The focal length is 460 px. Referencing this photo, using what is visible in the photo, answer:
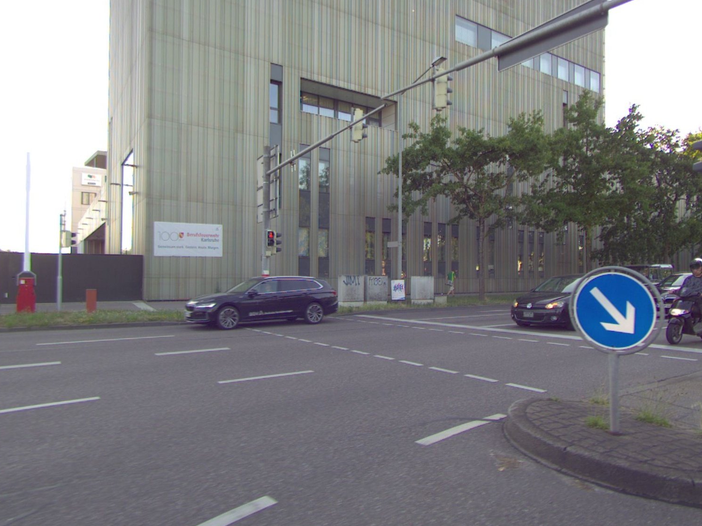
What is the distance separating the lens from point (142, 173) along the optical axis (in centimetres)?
2165

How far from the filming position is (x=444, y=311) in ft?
59.5

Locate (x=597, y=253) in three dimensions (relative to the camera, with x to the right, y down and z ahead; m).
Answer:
(18.85, -0.70, 36.94)

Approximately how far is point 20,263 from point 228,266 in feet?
32.6

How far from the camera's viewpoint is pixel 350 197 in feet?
93.2

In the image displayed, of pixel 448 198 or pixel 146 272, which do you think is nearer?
pixel 146 272

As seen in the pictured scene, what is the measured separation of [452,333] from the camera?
11.1m

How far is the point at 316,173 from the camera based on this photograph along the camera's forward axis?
2687 centimetres

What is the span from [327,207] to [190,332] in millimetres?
16761

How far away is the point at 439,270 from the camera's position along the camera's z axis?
1284 inches

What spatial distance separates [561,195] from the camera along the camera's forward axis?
30666mm

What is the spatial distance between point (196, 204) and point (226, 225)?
186 centimetres

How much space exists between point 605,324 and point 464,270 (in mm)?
30731

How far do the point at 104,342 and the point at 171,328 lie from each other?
2834mm

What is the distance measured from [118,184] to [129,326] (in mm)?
19553

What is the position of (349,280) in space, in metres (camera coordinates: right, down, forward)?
(-0.10, 0.70, 19.95)

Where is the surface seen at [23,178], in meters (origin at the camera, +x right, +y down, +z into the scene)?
(-11.44, -2.83, 15.40)

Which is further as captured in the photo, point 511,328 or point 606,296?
point 511,328

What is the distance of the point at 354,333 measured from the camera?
11.2 m

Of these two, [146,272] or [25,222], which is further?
[146,272]

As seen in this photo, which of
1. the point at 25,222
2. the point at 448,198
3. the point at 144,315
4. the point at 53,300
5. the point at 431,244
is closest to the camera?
the point at 144,315

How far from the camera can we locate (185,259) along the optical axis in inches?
891

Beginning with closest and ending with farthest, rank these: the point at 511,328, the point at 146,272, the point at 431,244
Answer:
the point at 511,328 < the point at 146,272 < the point at 431,244
